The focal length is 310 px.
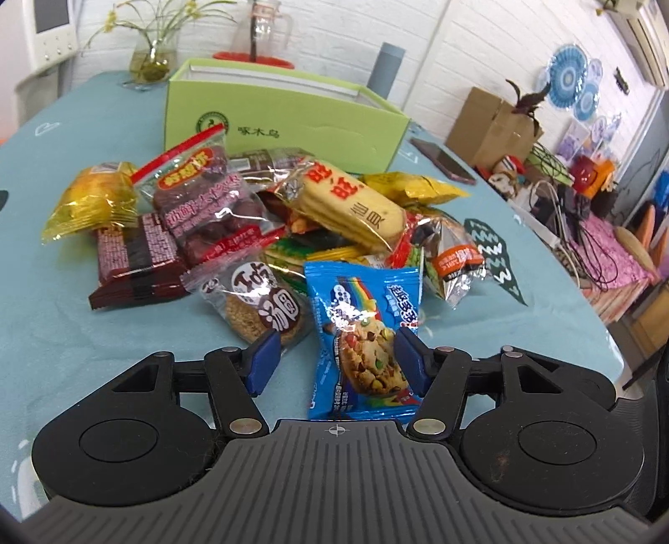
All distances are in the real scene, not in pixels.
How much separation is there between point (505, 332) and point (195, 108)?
366 mm

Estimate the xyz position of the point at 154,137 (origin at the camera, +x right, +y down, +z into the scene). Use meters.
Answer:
(-0.230, -0.154, 0.312)

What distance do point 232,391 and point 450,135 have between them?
3.467 ft

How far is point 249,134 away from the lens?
11.73 inches

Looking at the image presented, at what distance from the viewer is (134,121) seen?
1.085 feet

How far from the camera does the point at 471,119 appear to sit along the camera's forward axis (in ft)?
2.796

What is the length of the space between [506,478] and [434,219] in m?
0.226

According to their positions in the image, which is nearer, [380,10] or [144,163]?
[144,163]

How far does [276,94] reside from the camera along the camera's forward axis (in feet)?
0.902

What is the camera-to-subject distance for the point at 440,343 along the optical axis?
0.732ft

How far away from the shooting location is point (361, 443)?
57 mm

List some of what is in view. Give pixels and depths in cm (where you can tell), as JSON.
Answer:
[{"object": "round biscuit pack", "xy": [259, 305], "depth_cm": 16.1}, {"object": "open green box", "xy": [284, 121], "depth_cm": 30.0}, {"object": "teal tablecloth", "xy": [62, 317]}, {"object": "blue cookie packet", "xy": [363, 347], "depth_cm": 14.4}, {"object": "dark red bar", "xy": [134, 260], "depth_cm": 15.5}, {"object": "yellow cracker pack", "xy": [356, 209], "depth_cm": 19.7}]

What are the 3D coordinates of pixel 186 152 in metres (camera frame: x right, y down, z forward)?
(-0.114, -0.081, 0.200)

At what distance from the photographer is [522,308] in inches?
11.59

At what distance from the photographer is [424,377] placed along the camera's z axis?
97 mm

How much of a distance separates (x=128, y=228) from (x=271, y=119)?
0.617 ft

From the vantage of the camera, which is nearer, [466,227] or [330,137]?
[330,137]
